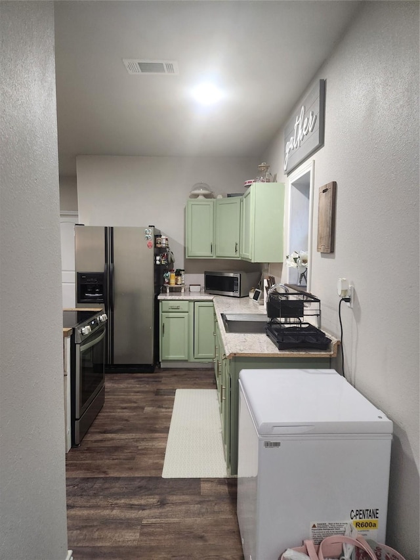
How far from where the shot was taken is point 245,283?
4.53 meters

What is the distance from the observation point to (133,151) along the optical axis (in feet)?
15.0

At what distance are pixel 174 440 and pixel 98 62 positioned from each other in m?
2.79

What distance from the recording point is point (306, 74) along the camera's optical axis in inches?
97.7

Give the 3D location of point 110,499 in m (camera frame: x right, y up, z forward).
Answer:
(-0.59, -1.31, 2.08)

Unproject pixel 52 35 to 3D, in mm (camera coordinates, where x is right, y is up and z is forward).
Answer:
(-633, 983, 1404)

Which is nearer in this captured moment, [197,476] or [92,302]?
[197,476]

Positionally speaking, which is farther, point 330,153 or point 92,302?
point 92,302

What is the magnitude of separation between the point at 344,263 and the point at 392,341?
0.64 m

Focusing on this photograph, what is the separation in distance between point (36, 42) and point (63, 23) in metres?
0.97

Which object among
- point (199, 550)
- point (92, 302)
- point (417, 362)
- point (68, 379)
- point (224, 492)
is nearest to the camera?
point (417, 362)

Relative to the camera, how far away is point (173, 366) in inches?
176

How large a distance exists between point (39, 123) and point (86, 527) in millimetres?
1988

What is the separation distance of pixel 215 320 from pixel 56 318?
2514mm

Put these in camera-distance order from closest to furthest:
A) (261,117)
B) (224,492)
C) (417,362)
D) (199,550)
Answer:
(417,362), (199,550), (224,492), (261,117)

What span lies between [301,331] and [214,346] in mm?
2162

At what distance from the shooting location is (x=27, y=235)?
117 centimetres

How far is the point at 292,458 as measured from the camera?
4.28ft

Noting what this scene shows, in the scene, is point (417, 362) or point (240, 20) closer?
point (417, 362)

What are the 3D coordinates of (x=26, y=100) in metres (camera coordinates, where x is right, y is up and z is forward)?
(-0.60, 0.59, 1.15)

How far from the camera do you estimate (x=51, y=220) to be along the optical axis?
1395mm

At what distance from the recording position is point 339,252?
81.6 inches

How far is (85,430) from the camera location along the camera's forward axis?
9.21ft
